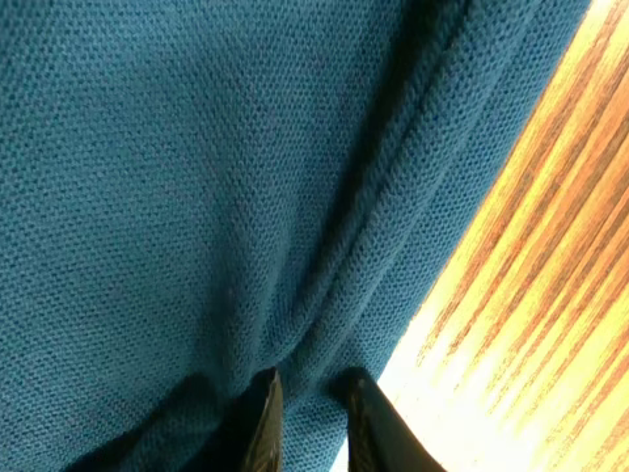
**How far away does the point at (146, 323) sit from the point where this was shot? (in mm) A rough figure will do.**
89 millimetres

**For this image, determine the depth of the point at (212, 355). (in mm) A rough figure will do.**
95 millimetres

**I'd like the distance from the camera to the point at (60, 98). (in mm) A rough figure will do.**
70 millimetres

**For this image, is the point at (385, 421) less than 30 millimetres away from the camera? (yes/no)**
No

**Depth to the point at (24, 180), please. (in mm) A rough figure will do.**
73 millimetres

